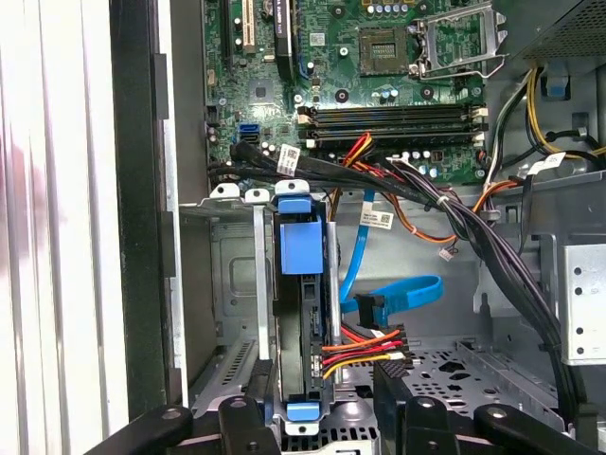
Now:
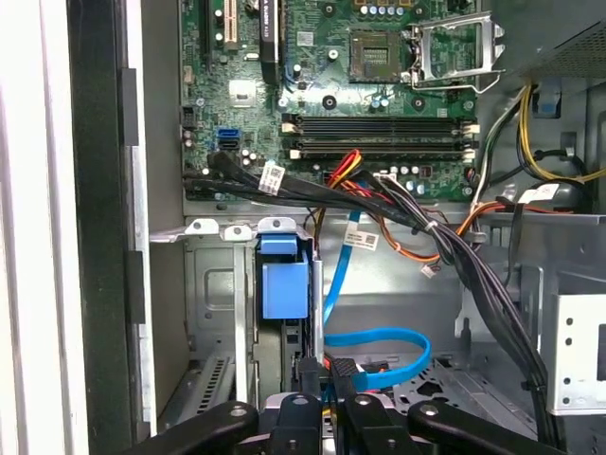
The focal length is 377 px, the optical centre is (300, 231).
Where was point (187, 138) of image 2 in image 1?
[211, 134]
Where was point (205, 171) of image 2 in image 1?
[229, 163]
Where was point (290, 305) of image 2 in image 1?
[306, 261]
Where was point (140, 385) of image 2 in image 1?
[172, 333]
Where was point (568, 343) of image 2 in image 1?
[578, 293]
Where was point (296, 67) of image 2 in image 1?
[310, 65]
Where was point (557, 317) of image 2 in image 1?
[565, 268]
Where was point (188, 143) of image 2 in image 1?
[213, 138]
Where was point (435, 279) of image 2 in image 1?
[453, 262]
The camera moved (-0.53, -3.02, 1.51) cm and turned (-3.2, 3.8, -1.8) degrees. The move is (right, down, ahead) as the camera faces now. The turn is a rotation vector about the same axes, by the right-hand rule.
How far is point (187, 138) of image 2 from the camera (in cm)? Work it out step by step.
Match in image 1: (211, 134)
Lens distortion: small
Without the rotation = (211, 134) rotated by (3.2, -3.8, 1.8) degrees = (186, 106)
Shift in y = 106 - 138 = -32 px
Pixels from centre = 106 - 231 = -125 px
Depth = (focal length · move down - pixels from centre · move ahead) / shift = (377 · (-3.02) - (-125) · 1.51) / (-32) = (-1138.54 - (-188.75)) / (-32) = -949.79 / (-32) = 29.7 cm
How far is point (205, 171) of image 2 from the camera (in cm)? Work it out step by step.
Match in image 1: (229, 163)
Lens distortion: small
Without the rotation = (229, 163) rotated by (3.2, -3.8, 1.8) degrees = (204, 137)
Shift in y = 137 - 171 = -34 px
Pixels from centre = 137 - 231 = -94 px
Depth = (focal length · move down - pixels from centre · move ahead) / shift = (377 · (-3.02) - (-94) · 1.51) / (-34) = (-1138.54 - (-141.94)) / (-34) = -996.6 / (-34) = 29.3 cm
